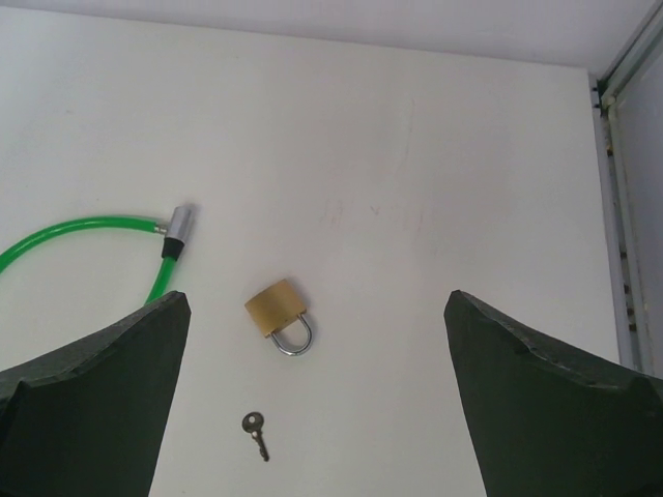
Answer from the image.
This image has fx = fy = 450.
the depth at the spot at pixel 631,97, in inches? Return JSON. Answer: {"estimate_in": 22.2}
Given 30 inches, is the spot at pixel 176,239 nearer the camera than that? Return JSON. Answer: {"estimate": true}
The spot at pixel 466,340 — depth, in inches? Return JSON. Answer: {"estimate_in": 5.1}
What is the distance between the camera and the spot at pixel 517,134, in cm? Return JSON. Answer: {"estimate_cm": 54.5}
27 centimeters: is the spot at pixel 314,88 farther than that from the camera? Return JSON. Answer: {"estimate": true}
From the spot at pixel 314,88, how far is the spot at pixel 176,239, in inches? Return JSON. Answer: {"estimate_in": 10.5}
